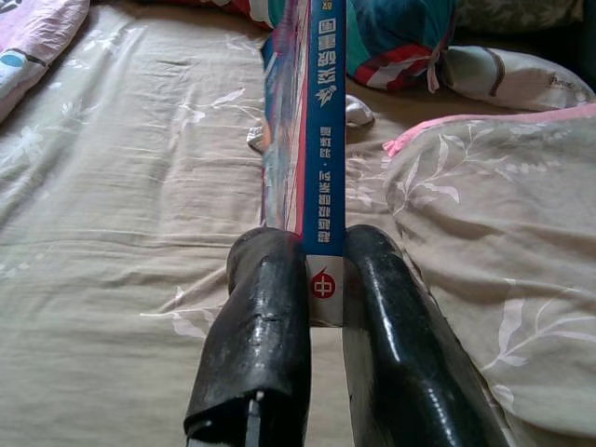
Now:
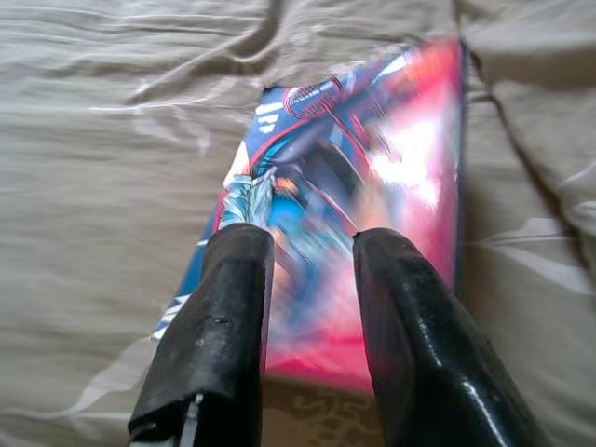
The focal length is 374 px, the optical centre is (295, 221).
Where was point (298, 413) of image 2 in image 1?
out of view
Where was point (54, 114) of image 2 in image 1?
[111, 318]
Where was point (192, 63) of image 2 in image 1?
[216, 274]
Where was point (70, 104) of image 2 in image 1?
[123, 310]
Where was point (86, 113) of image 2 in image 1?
[136, 317]
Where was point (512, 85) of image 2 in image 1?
[440, 292]
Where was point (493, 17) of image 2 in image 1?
[422, 243]
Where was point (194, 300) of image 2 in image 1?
on the gripper
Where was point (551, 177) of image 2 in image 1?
[474, 363]
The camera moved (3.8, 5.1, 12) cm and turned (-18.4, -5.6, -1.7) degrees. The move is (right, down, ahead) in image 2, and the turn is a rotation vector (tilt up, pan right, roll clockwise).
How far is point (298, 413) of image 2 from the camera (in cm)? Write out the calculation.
In image 1: out of view, so can't triangulate
Depth by eye ≈ 19.7 cm
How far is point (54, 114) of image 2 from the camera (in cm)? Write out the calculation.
In image 1: (111, 318)
Lens distortion: small
Corrected for the turn = (111, 318) rotated by (18.4, 5.6, 1.7) degrees = (158, 190)
Shift in x = 158 - 54 = 104 px
Pixels from centre = 158 - 295 = -137 px
Depth = (focal length × move right - pixels from centre × move ahead) / shift = (374 × 3.8 - (-137) × 12) / 104 = (1421.2 - (-1644)) / 104 = 3065.2 / 104 = 29.5 cm
